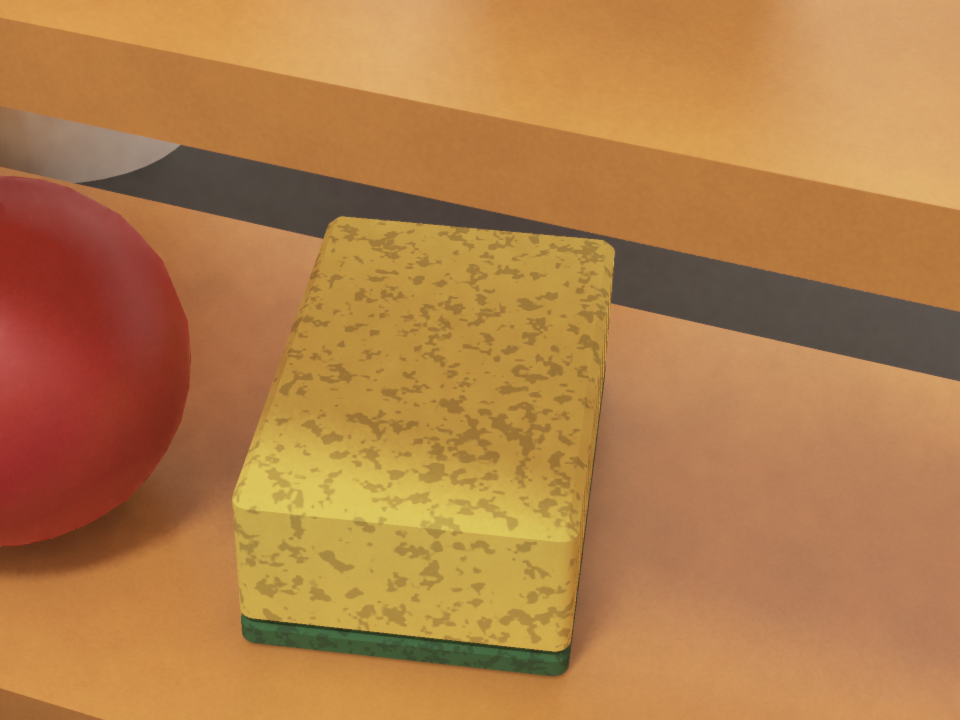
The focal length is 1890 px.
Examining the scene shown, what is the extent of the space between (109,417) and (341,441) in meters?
0.04

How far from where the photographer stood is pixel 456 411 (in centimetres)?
38.0

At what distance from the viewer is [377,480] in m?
0.36

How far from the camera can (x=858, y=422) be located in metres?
0.44

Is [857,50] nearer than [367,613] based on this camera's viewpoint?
Yes

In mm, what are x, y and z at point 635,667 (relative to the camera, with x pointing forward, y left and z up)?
(379, -31, -62)

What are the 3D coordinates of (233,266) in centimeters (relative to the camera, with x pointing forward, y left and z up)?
(48.8, 6.4, 2.4)

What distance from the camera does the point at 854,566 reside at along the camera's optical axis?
40.4 centimetres

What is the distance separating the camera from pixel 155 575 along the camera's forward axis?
396 mm

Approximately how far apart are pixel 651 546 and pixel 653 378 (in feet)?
0.20

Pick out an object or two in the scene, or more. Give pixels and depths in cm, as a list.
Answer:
- sponge [429,449]: 37.1 cm

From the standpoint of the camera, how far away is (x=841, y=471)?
1.406 ft

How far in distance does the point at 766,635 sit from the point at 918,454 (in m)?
0.07

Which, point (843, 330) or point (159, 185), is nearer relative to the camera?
point (843, 330)

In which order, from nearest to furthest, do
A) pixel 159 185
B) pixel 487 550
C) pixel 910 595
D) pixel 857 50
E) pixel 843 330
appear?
1. pixel 857 50
2. pixel 487 550
3. pixel 910 595
4. pixel 843 330
5. pixel 159 185

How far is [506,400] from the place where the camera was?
15.10 inches

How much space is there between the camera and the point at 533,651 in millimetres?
373

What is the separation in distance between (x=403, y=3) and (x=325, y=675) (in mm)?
150
